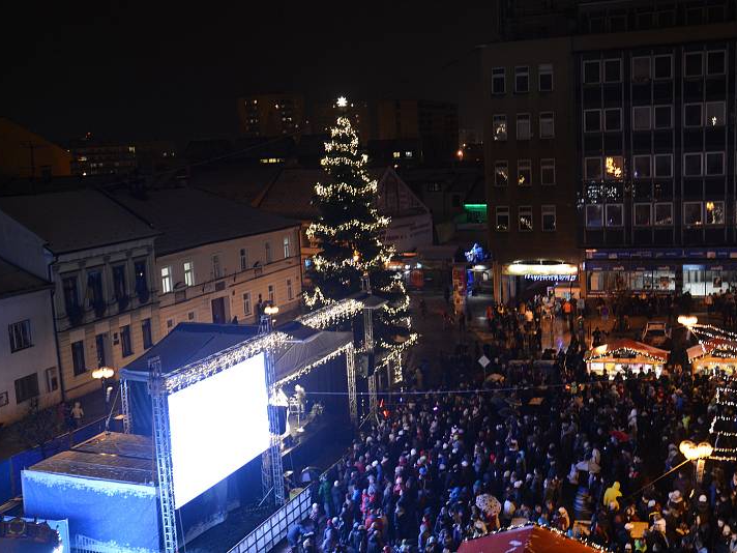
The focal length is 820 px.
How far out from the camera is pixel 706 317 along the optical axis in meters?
35.8

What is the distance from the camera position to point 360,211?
31.9 m

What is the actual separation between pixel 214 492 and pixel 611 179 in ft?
94.7

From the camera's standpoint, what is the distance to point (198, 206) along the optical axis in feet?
137

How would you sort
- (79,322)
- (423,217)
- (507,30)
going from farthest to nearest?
(423,217) > (507,30) > (79,322)

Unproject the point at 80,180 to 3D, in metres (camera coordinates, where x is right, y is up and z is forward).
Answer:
(-15.59, 5.18, 44.80)

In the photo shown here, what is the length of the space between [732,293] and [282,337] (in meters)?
25.2

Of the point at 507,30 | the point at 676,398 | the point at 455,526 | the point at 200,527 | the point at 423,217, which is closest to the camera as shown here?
the point at 455,526

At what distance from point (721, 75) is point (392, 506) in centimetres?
3047

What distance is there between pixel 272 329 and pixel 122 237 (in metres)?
15.3

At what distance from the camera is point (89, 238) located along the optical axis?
3150cm

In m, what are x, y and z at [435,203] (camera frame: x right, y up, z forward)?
(5.13, 5.60, 63.04)

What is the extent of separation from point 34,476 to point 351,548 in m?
6.87

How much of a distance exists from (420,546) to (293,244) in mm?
32648

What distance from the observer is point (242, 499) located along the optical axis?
1909 cm

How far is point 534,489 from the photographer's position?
54.5ft

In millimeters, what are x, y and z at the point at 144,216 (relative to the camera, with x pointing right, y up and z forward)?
(-9777, 2598, 36098)

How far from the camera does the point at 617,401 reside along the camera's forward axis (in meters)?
21.2

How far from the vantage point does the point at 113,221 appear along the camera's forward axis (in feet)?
110

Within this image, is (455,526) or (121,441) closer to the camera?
(455,526)

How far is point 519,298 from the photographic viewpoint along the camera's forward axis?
38716 mm

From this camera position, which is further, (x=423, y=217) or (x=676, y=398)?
(x=423, y=217)

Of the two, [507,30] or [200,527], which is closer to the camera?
[200,527]
